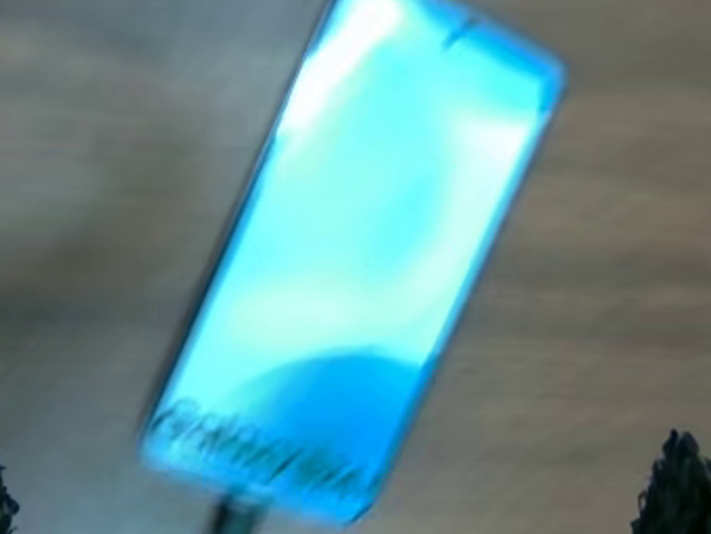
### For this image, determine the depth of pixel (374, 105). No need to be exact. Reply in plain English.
Close to 20 cm.

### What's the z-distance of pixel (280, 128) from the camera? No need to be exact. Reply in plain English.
Roughly 19 cm from the viewpoint.

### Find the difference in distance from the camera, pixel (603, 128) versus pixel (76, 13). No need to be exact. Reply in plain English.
Pixel (603, 128) is farther by 5 cm.

